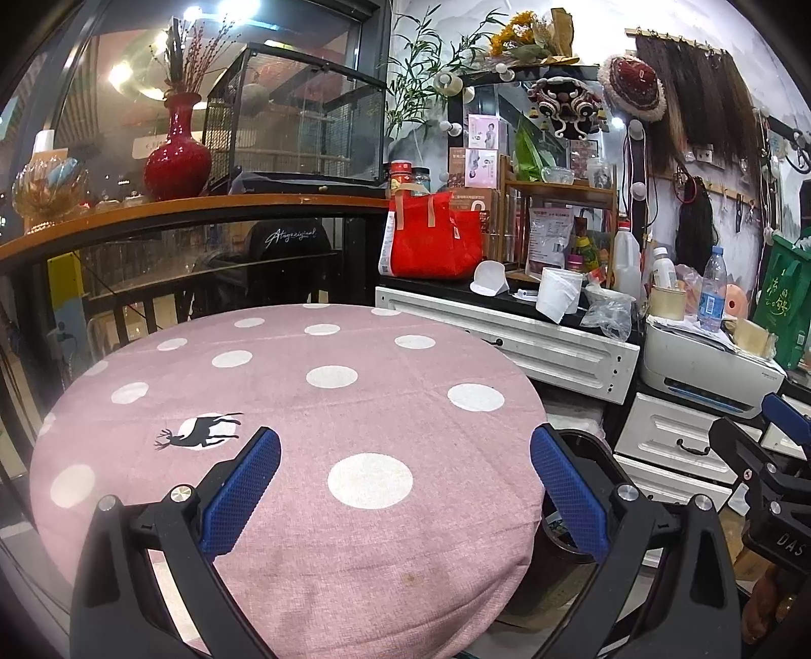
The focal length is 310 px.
> Looking at the red bag @ (429, 241), how wide is it? Round it. Tell me briefly.
I'd estimate 30 centimeters.
> What is the distance between the camera and the curved wooden rail @ (274, 204)? Round it. Tell me briefly.
I'd estimate 65 centimeters.
> Compute the depth of the red bag @ (429, 241) in camera coordinates. Round it. Tell me briefly.
Looks like 87 centimeters.
